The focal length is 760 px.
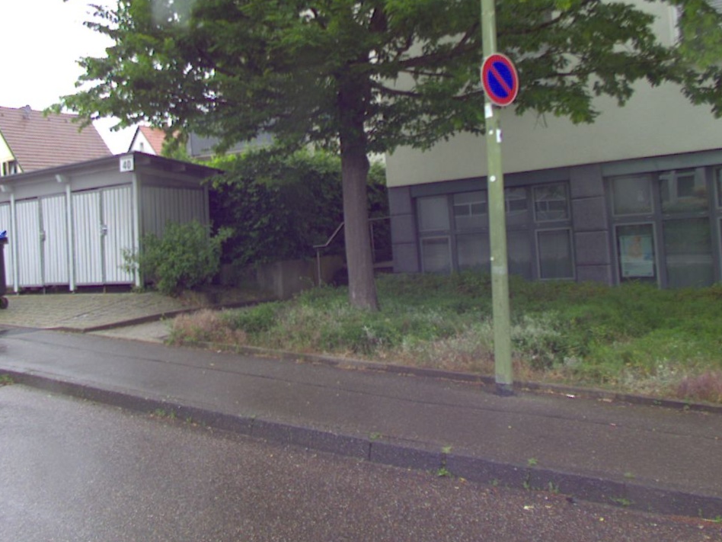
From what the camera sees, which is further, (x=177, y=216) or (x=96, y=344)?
(x=177, y=216)

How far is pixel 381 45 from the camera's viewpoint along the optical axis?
7.36m

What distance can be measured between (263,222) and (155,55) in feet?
17.2

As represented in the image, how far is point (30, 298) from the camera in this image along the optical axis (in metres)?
13.8

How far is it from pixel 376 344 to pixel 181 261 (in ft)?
16.6

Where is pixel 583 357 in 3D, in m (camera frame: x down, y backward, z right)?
(0.72, -7.09, 1.89)

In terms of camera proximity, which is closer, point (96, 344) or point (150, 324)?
point (96, 344)

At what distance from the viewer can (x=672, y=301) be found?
10.2 meters

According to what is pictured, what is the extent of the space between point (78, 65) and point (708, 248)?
29.8ft

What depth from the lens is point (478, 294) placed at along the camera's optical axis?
1100 centimetres

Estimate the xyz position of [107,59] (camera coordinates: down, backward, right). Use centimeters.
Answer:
(-266, -937, -327)

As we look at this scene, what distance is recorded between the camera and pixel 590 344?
288 inches

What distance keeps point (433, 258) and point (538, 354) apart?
21.9 feet

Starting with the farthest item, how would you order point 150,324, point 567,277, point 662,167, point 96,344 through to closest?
point 567,277 → point 662,167 → point 150,324 → point 96,344

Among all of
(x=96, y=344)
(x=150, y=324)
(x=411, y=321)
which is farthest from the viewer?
(x=150, y=324)

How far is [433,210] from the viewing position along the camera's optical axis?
45.2 feet

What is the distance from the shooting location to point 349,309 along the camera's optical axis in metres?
8.99

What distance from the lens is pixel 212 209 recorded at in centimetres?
1453

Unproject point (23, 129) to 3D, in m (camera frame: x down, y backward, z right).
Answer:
(-9.92, -51.89, -24.49)

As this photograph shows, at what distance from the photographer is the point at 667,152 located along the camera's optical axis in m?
11.5

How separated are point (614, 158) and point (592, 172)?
37 cm

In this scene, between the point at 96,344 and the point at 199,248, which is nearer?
the point at 96,344

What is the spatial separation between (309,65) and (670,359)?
409 cm
